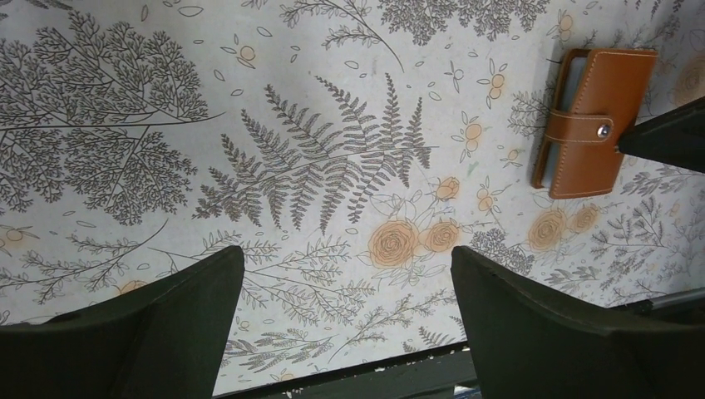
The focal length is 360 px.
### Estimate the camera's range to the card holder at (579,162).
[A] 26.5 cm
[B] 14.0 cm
A

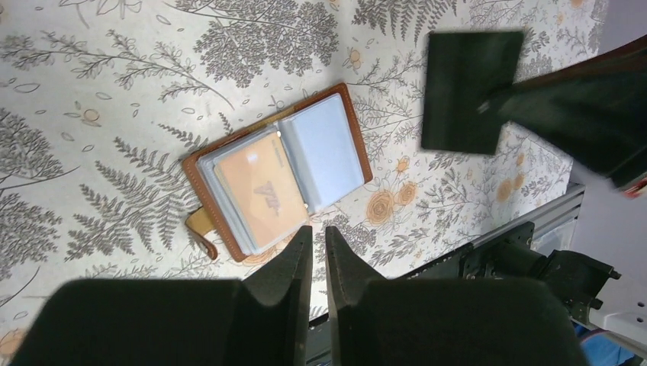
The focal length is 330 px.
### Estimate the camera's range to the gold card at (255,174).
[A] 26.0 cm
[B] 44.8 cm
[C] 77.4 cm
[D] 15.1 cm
A

